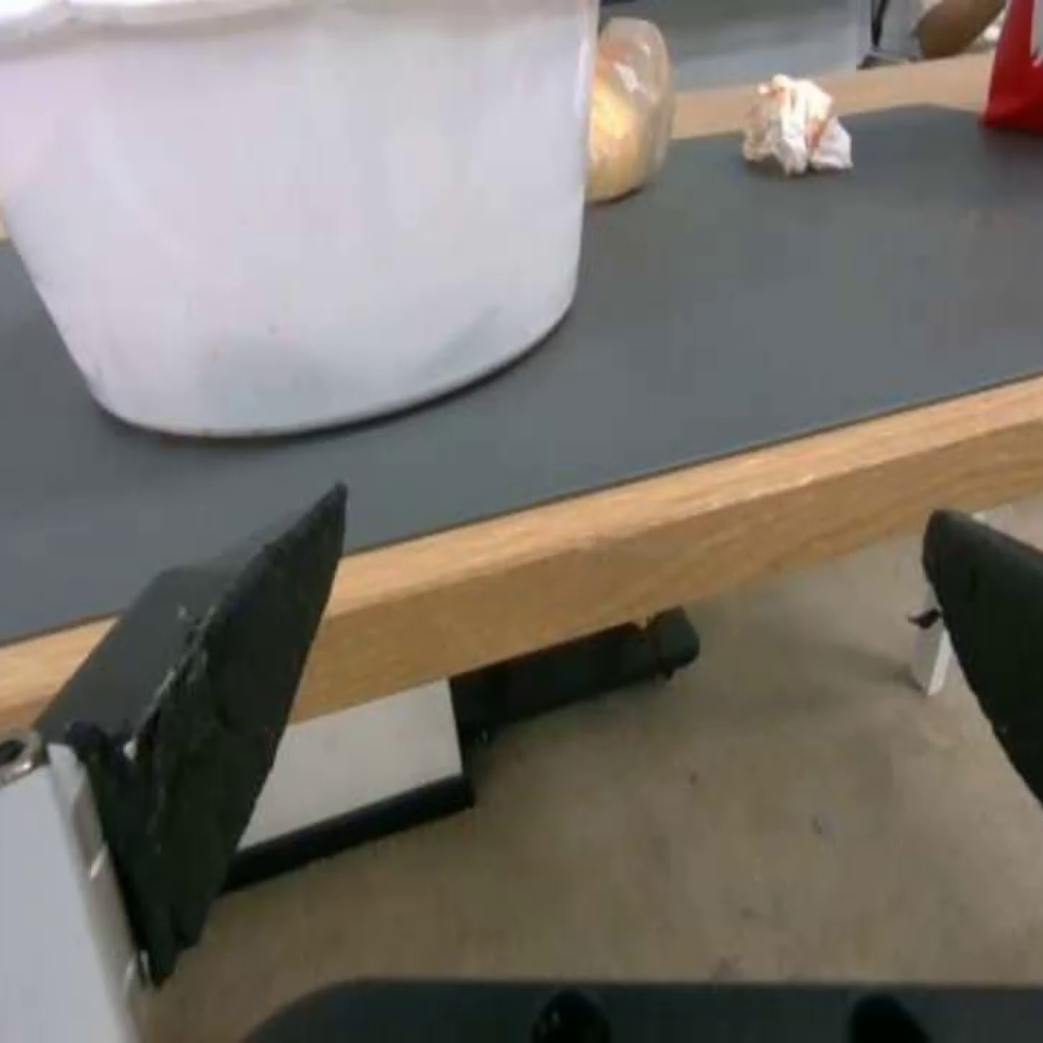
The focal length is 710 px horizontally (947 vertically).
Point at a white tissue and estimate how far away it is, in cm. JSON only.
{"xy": [793, 128], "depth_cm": 41.9}
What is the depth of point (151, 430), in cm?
22.3
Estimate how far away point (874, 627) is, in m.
1.340
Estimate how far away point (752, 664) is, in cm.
128.6
